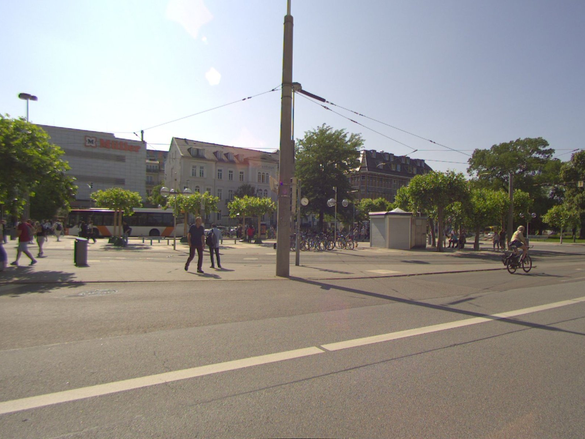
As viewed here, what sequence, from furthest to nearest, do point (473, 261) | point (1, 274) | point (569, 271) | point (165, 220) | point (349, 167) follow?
point (349, 167), point (165, 220), point (473, 261), point (569, 271), point (1, 274)

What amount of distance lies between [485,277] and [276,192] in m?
7.49

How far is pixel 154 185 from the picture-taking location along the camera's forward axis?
80.6m

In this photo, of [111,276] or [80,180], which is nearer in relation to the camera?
[111,276]

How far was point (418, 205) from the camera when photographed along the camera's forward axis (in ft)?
81.0

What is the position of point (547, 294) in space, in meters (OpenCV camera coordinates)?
(6.33, 1.79, 8.73)

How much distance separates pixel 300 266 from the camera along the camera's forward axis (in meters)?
14.3

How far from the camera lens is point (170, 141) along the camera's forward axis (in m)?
73.8

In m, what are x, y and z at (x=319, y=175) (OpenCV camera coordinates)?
(3.62, -5.57, 47.00)

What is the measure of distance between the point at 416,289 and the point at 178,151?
65778 mm

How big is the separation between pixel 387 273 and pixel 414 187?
1405 cm

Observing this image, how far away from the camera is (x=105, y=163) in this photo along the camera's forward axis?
59743 mm

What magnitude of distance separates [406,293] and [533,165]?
76.1 metres

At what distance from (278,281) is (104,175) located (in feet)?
192

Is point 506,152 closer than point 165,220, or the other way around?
point 165,220

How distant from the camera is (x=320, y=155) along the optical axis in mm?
49624

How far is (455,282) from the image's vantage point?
10.8 meters

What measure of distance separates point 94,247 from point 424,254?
66.3ft

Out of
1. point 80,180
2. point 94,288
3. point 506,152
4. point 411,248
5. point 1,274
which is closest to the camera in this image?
point 94,288

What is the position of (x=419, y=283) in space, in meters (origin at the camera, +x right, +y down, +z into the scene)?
(3.69, 1.78, 10.35)

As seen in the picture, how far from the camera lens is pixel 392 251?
23.5 metres

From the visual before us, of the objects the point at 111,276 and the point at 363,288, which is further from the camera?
the point at 111,276

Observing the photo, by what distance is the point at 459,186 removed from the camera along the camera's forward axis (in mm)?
24674
